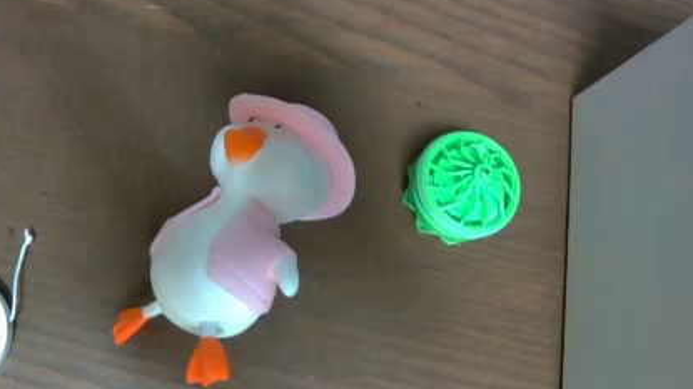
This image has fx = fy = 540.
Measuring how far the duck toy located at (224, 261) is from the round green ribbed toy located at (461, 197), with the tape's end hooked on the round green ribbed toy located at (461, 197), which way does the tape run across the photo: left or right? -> left
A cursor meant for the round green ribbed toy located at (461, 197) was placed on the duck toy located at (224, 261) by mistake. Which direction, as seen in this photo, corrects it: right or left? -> right
